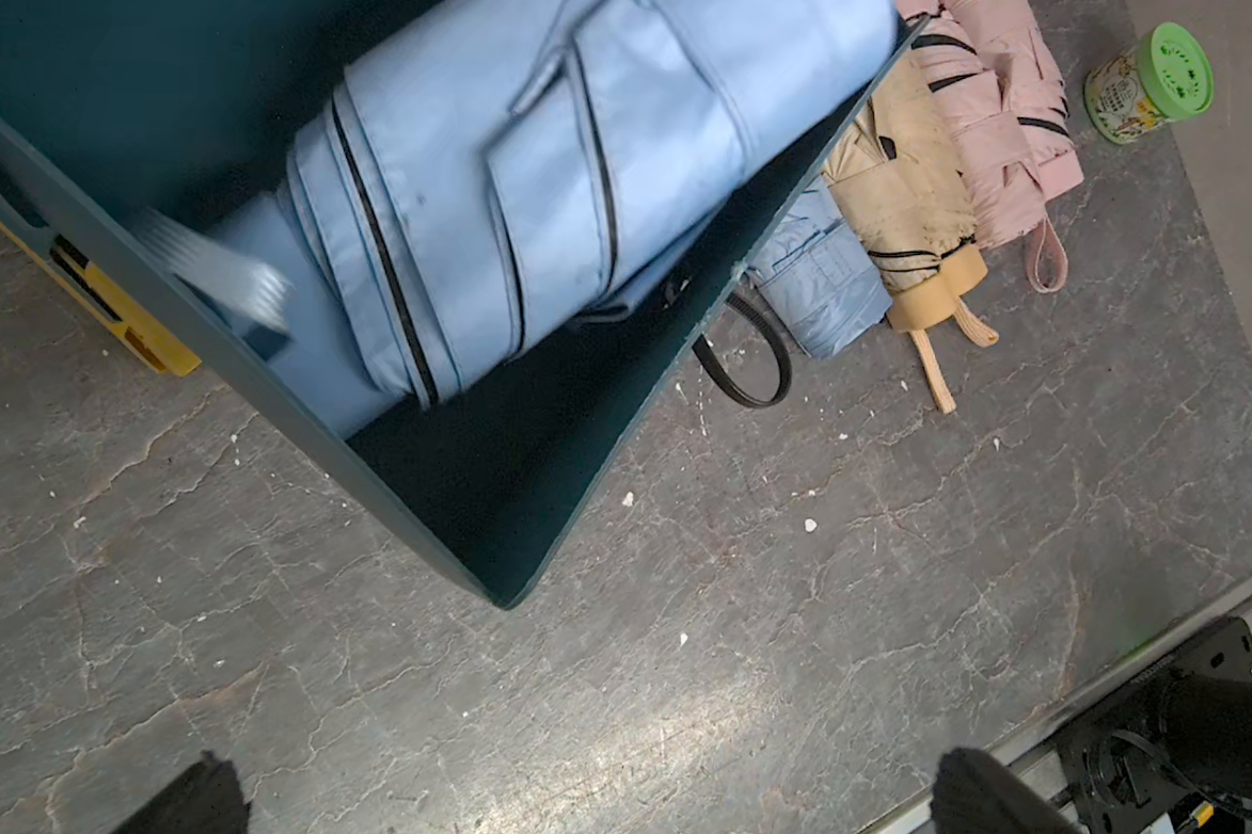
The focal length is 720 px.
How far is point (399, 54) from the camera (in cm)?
16.3
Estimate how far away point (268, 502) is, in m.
0.311
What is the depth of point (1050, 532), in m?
0.473
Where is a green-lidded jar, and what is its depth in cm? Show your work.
Pixel: (1156, 86)
Opposite edges: (1124, 51), (1171, 120)
Size in pixels = √((1171 − 1124)² + (120 − 51)²) = 83 px
True size ≈ 5.9 cm
Distance from the camera = focal length × true size ÷ size in pixels = 720 × 5.9 ÷ 83 = 51.2 cm
